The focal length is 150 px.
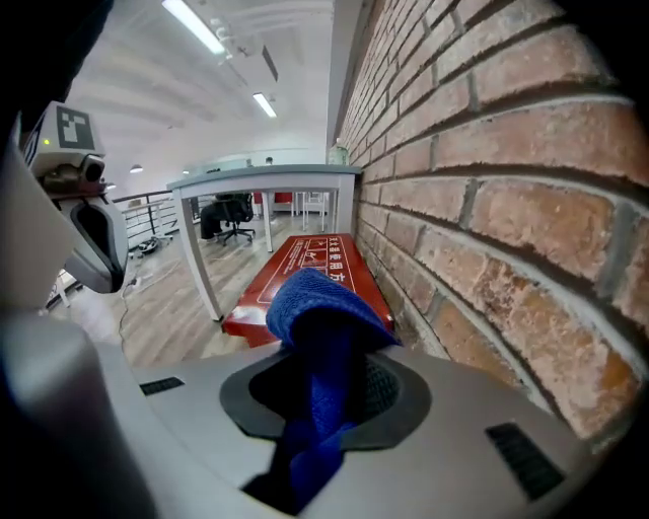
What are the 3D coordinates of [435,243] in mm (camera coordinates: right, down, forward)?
(127, -22, 159)

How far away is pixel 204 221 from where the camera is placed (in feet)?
5.801

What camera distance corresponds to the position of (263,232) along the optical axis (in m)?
2.373

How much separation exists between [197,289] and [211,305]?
436 millimetres

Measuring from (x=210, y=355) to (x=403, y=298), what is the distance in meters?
0.836

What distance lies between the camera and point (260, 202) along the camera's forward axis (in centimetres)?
337.9

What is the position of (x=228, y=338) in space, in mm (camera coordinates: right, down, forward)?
(-509, 388, 663)

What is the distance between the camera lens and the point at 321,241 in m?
0.395

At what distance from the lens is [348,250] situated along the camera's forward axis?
328 millimetres

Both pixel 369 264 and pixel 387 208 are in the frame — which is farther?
pixel 369 264

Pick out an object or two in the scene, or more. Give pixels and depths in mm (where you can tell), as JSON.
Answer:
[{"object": "cloth", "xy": [314, 303]}, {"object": "box", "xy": [316, 263], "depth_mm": 284}]

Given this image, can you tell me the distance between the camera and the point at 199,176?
16.89 inches

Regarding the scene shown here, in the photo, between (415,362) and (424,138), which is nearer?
(415,362)

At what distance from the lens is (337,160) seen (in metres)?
0.702

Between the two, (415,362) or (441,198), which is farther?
(441,198)

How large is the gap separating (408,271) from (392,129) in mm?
284

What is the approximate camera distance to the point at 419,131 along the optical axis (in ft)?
0.530

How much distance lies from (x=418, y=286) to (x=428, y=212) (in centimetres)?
9.8
